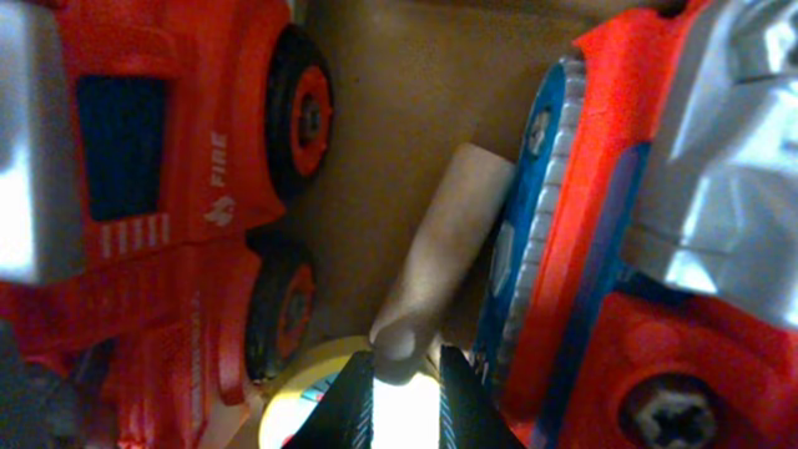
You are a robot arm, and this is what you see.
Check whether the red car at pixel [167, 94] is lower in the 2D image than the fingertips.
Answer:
No
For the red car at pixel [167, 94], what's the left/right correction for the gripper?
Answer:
Left by 3.1 cm
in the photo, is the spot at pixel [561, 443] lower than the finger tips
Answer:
Yes
